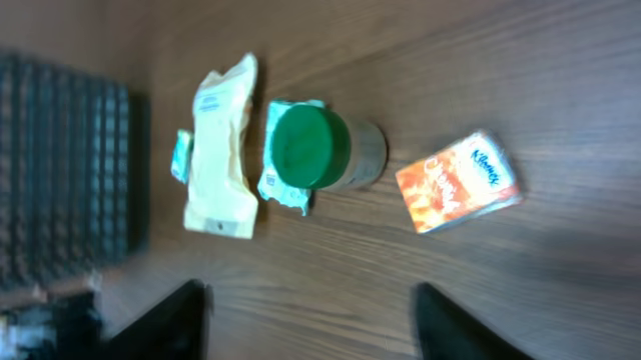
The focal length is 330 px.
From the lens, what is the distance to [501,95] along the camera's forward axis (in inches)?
9.33

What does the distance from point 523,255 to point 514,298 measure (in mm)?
32

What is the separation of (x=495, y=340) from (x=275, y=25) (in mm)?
414

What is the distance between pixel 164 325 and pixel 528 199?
0.788ft

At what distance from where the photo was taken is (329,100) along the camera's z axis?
0.344m

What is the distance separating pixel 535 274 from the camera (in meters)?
0.222

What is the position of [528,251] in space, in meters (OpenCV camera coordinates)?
(0.147, 0.051, 0.225)

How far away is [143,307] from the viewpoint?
65.1 centimetres

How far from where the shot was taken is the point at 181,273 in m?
0.549

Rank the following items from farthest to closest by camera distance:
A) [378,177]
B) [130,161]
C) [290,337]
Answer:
[130,161], [290,337], [378,177]

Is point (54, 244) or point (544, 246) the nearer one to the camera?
point (544, 246)

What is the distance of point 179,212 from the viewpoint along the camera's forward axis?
553mm

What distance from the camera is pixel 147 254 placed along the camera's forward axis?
0.642 m

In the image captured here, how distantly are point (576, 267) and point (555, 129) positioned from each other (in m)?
0.091

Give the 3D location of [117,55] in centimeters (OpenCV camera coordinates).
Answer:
(-47.7, -29.5, 76.8)

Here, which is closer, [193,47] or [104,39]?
[193,47]

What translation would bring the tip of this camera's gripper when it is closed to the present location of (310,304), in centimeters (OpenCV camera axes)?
(-0.7, 10.3, 26.1)

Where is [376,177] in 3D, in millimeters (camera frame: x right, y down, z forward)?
(53, -1, 296)

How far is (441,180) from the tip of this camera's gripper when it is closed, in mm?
173

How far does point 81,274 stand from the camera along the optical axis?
0.561 m

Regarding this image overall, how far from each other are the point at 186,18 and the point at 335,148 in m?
0.465

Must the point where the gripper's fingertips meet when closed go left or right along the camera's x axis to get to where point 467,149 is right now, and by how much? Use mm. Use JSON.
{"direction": "right", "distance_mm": 105}

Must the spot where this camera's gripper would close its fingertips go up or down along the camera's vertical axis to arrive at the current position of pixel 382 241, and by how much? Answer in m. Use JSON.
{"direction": "down", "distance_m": 0.023}

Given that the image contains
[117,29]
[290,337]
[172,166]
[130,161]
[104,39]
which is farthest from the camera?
[104,39]

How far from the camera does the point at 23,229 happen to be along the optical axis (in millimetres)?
488

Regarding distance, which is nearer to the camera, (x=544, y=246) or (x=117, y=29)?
(x=544, y=246)

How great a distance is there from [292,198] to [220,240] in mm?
185
